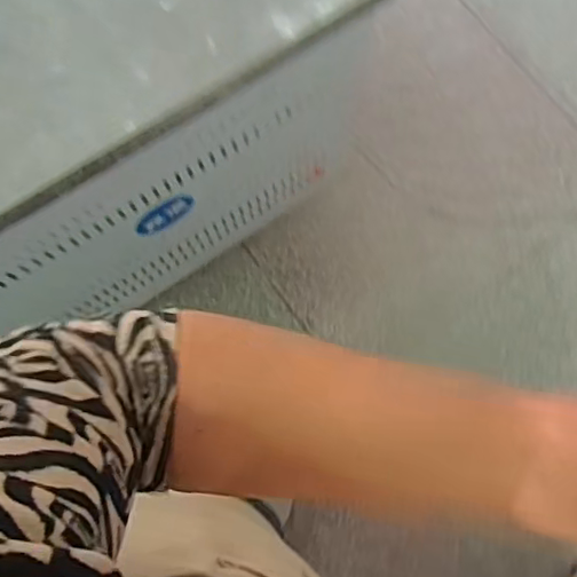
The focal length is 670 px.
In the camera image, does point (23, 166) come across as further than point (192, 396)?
Yes

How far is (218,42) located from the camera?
73.4cm

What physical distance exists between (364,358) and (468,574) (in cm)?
112.0

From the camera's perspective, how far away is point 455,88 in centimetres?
149.8

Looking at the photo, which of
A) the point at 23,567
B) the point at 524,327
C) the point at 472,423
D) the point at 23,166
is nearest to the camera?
the point at 23,567

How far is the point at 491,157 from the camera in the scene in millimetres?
1460

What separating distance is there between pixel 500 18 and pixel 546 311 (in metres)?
0.75

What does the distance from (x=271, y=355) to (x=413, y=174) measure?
1.19 meters

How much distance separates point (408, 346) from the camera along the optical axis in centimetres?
141.3

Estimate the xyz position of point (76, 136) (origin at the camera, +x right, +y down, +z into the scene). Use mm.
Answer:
(-225, -163, 713)

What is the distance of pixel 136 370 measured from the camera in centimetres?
32.4

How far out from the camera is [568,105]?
1550 millimetres

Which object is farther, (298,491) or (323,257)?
(323,257)

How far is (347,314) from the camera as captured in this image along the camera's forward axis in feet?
4.68

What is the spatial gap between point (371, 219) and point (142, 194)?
2.154 feet

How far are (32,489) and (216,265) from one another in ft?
4.04

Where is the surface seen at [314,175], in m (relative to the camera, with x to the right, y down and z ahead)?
(0.048, -0.209, 1.219)

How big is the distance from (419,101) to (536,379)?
2.154 ft

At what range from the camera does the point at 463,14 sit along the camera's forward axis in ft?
4.98

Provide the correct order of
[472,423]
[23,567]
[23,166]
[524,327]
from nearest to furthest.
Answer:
1. [23,567]
2. [472,423]
3. [23,166]
4. [524,327]

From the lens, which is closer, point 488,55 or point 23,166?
point 23,166

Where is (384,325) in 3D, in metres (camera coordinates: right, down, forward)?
(0.202, 0.075, 1.418)

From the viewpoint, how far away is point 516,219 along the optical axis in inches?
56.43
